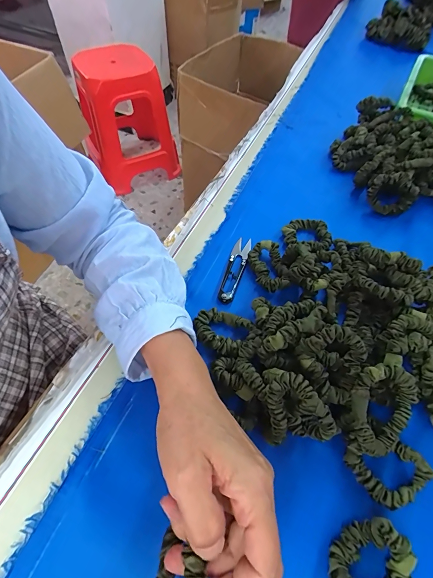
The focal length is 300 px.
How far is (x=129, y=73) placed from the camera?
1.204m

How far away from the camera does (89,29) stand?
1.309 metres

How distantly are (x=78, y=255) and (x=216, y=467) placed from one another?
0.793ft

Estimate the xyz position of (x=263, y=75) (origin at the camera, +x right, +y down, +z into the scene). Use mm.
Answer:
(162, -738, 1040)

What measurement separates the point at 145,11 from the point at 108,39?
26.0 cm

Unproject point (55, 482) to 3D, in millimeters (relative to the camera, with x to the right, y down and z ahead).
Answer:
(-130, 156, 243)

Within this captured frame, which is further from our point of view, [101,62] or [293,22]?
[101,62]

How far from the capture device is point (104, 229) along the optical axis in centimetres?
31.3

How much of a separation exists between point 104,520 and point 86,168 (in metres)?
0.316

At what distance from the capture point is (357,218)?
0.459 m

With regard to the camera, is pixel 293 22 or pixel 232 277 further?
pixel 293 22

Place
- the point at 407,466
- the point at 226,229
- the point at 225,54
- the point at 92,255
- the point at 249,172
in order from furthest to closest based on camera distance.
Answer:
the point at 225,54, the point at 249,172, the point at 226,229, the point at 92,255, the point at 407,466

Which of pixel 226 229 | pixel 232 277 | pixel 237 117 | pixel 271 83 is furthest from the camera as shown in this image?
pixel 271 83

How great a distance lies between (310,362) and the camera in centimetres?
26.8

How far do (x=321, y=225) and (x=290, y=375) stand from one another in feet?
0.802

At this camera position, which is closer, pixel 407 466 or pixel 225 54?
pixel 407 466

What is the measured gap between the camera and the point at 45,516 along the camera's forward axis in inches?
9.17

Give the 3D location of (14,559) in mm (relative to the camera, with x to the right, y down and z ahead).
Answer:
(-146, 195, 217)

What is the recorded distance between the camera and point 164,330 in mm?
249

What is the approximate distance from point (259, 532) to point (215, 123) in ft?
3.222

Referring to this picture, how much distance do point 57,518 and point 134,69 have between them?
56.58 inches

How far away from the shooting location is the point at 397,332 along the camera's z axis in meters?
0.284

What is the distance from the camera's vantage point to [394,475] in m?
0.258
